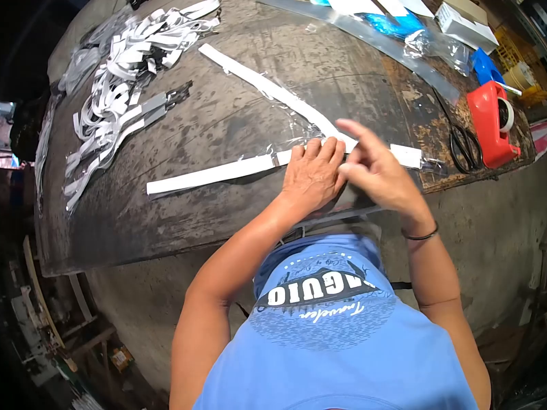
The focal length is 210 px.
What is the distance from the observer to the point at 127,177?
1.532 feet

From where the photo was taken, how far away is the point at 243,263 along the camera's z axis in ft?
1.03

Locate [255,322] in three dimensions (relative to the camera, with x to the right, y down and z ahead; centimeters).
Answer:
(-2.7, 14.8, 23.7)

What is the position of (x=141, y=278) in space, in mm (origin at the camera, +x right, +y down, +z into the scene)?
(-1071, 568, 1364)

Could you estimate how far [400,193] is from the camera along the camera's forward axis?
0.23 metres

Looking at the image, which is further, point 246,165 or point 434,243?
point 246,165

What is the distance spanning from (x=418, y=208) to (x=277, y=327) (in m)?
0.24

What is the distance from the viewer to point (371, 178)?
246 mm

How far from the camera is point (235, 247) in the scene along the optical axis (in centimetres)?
31.8

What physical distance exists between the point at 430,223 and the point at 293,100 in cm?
34.0

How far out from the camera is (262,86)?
0.40 m

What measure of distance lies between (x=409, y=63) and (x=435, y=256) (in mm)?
449

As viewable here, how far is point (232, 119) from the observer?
0.42m

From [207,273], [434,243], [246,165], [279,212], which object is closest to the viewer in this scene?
[434,243]

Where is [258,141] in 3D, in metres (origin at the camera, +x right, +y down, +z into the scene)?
(-0.031, -0.127, 0.409)

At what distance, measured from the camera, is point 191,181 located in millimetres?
416

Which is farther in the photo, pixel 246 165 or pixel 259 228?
pixel 246 165

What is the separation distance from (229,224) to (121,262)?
38.2cm

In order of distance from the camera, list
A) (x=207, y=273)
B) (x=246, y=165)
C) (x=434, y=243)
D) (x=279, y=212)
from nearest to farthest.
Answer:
(x=434, y=243) → (x=207, y=273) → (x=279, y=212) → (x=246, y=165)

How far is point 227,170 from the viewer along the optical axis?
0.41 metres

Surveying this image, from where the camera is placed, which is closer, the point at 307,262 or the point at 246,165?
the point at 307,262

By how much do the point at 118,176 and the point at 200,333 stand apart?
490mm

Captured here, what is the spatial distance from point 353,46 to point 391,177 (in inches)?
14.76
